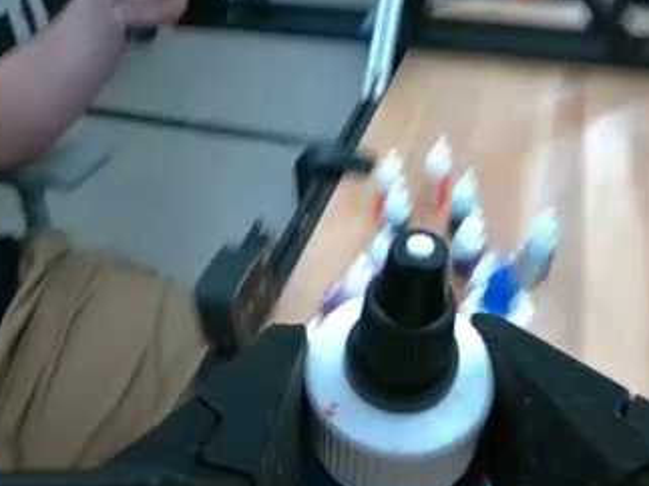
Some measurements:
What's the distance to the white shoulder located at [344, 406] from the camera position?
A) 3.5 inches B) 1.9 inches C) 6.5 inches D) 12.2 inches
A
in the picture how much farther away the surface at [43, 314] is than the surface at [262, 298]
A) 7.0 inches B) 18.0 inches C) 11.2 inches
C
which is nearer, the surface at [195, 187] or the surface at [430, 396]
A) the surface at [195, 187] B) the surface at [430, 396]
B
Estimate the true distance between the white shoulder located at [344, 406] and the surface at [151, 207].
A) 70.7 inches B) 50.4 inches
A
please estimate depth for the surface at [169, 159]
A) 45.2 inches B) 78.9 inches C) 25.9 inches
B
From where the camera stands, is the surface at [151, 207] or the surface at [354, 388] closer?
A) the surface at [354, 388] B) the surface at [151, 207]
A
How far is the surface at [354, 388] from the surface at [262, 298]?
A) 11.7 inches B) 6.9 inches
A
